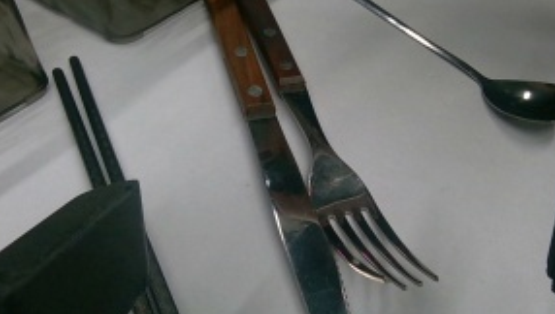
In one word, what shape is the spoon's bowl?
Oval
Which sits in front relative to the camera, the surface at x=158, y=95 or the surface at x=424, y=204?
The surface at x=424, y=204, it seems.
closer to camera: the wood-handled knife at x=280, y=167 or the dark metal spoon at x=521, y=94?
The wood-handled knife, by the look of it.
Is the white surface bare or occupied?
Occupied, with several utensils
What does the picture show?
A knife and a fork with wooden handles, a metal spoon and a pair of dark sticks like chopsticks lie on a white surface, with a dark gripper finger at the lower left.
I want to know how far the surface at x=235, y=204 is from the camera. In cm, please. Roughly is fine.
It's roughly 16 centimetres from the lens.
